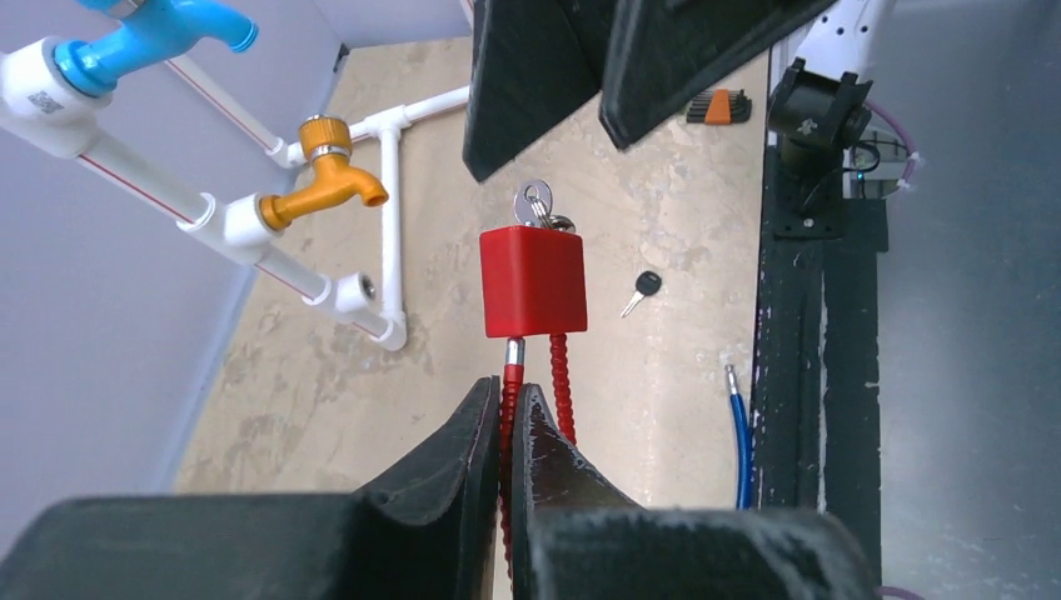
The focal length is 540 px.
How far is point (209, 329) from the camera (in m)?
0.781
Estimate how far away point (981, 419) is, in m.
0.478
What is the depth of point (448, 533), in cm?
5.6
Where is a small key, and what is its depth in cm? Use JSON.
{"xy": [649, 281], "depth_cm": 62.4}
